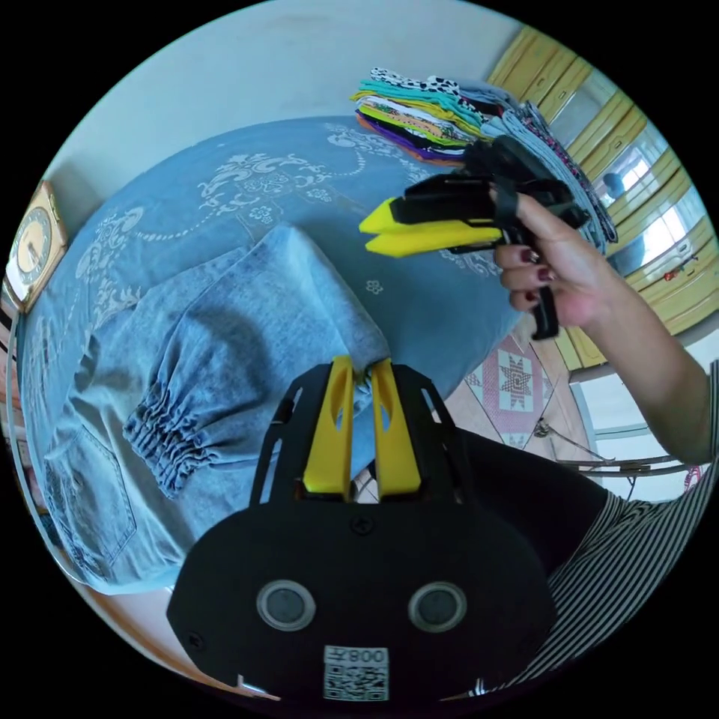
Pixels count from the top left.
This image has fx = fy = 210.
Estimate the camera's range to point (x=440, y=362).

27.9 cm

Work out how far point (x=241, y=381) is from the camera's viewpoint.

21.4 cm

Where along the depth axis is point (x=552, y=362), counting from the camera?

144.4 cm

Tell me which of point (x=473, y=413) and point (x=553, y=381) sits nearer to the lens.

Point (x=473, y=413)

